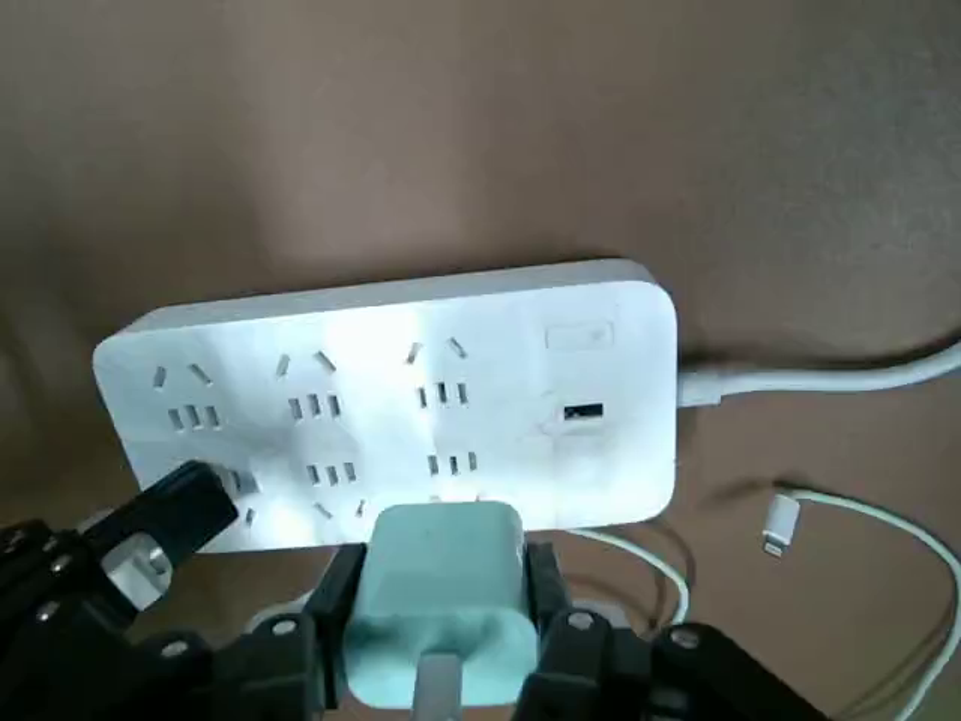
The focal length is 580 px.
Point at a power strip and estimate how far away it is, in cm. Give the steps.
Location: (406, 398)
Endpoints: (119, 437), (675, 386)
Size in pixels = √((675 − 119)² + (437 − 386)²) = 558 px
Physical size ≈ 18.1 cm
Depth = focal length × physical size ÷ size in pixels = 580 × 18.1 ÷ 558 = 18.8 cm
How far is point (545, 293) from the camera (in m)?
0.169
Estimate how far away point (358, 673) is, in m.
0.125
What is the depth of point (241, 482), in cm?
19.7
